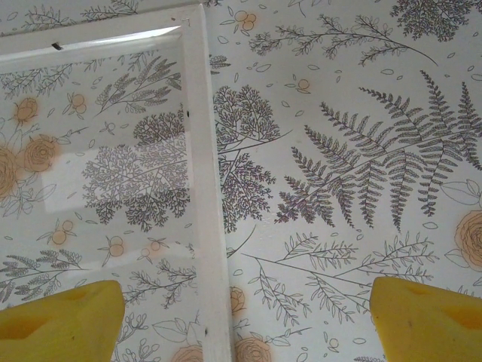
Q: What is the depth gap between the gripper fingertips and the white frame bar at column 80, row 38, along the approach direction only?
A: 193 mm
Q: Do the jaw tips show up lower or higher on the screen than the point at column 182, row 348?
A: higher
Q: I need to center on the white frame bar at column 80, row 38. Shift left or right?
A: left
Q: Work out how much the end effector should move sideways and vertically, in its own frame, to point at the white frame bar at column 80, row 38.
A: left 131 mm, then up 77 mm
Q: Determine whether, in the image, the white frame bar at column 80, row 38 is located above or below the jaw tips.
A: above
